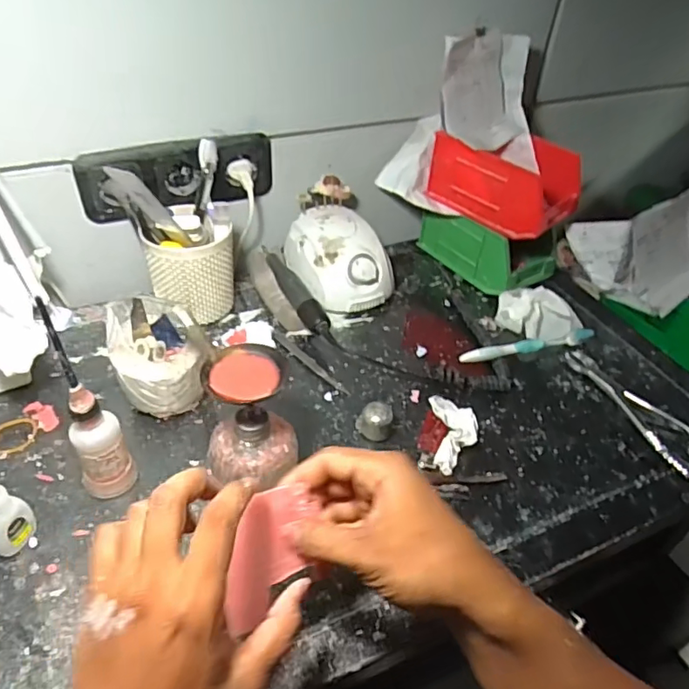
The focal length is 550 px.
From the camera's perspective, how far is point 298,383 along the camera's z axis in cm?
58.4

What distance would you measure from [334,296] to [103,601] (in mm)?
429

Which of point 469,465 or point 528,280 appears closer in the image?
point 469,465

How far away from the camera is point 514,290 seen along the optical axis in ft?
2.21

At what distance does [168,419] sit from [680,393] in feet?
1.77

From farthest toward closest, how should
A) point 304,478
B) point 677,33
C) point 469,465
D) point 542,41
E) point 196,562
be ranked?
point 677,33
point 542,41
point 469,465
point 304,478
point 196,562

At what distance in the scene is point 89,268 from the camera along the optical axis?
2.269ft

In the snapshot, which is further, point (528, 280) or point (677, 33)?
point (677, 33)

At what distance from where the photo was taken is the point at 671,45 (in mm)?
888

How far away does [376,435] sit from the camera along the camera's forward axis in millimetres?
530

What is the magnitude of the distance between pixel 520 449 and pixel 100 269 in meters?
0.54

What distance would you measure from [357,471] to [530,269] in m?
0.48

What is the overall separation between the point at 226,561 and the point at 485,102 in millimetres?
599

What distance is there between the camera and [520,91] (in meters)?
0.70

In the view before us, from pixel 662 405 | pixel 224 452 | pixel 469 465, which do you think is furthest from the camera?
pixel 662 405

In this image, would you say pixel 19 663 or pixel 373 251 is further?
pixel 373 251

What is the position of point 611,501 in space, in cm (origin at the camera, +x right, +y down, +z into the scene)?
(24.1, 14.2, 50.0)

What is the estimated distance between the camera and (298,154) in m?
0.69

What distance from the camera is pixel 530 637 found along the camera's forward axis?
31.5cm

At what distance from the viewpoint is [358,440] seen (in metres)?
0.54

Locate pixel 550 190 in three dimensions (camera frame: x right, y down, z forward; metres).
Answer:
(0.256, -0.191, 0.686)

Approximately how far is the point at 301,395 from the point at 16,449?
0.27 m

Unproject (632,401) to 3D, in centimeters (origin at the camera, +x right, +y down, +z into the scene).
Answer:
(30.2, 6.0, 57.9)
